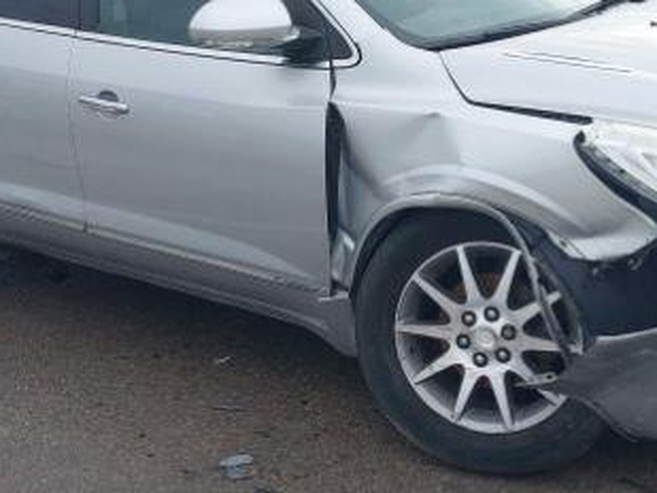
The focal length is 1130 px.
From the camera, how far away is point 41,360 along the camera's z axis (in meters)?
4.57

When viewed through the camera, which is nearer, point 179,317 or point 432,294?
point 432,294

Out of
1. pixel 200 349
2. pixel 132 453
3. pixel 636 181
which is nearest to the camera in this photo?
pixel 636 181

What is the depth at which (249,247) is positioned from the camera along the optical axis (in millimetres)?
3812

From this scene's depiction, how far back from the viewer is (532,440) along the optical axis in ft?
10.9

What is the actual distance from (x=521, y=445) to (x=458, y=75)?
3.62 ft

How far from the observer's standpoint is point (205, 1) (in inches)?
153

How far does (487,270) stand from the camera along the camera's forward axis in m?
3.32

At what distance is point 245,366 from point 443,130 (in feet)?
4.93

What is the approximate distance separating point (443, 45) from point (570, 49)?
385mm

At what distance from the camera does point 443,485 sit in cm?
341

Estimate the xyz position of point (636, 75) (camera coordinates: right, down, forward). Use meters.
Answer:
(0.87, -0.48, 3.17)

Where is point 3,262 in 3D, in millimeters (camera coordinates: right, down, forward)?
(-1671, 82, 5874)

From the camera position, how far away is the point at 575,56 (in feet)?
11.0

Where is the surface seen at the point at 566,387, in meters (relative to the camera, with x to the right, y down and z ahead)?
(0.66, 0.39, 3.11)

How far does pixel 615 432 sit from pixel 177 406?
155 centimetres

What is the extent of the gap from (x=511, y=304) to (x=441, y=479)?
0.60 meters

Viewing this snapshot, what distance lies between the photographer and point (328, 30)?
3525 mm

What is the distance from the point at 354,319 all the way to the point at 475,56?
35.8 inches

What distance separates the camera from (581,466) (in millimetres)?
3443

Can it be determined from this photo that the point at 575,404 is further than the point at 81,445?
No

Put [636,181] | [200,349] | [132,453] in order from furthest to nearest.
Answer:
1. [200,349]
2. [132,453]
3. [636,181]

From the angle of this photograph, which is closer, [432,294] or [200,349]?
[432,294]
